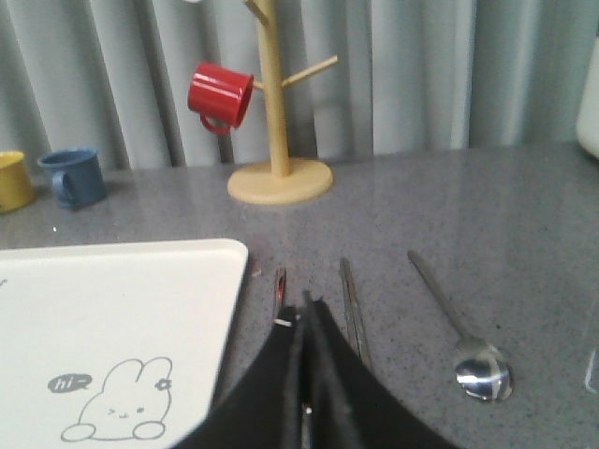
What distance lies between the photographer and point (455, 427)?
284mm

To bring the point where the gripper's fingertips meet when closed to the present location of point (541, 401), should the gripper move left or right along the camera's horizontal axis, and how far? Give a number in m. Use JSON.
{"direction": "right", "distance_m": 0.152}

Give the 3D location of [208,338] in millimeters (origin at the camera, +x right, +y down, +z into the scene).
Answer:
(-71, 99, 369)

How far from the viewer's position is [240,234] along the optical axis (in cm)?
52.1

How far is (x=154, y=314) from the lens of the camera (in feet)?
1.316

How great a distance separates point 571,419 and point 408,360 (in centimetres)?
10.2

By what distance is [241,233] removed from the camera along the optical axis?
1.716ft

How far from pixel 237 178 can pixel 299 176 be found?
0.286 ft

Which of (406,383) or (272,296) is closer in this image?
(406,383)

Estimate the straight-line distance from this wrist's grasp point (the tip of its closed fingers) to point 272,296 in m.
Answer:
0.301

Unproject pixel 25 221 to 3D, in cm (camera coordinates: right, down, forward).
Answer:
(-34.8, 1.0, 59.7)

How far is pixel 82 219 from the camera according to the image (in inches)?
23.10

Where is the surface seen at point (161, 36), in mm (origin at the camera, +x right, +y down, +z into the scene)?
(-194, -254, 667)

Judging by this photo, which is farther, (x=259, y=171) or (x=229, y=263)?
(x=259, y=171)

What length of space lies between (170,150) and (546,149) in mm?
577

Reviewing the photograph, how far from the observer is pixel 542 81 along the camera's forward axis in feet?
2.254

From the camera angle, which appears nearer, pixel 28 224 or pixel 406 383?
pixel 406 383

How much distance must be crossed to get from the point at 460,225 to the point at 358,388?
454 millimetres

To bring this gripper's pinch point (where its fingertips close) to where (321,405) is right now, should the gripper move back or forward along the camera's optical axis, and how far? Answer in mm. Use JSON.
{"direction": "back", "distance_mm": 42}

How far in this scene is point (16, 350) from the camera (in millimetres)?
374

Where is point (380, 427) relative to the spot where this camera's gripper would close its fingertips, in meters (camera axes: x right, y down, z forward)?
(0.009, -0.002, -0.051)

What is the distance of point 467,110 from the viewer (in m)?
0.694

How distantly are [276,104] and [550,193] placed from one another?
0.350 metres

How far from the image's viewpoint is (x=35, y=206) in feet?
2.084

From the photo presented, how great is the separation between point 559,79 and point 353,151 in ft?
1.040

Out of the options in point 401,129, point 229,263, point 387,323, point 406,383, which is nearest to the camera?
point 406,383

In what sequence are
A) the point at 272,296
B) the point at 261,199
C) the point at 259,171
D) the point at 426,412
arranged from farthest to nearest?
the point at 259,171
the point at 261,199
the point at 272,296
the point at 426,412
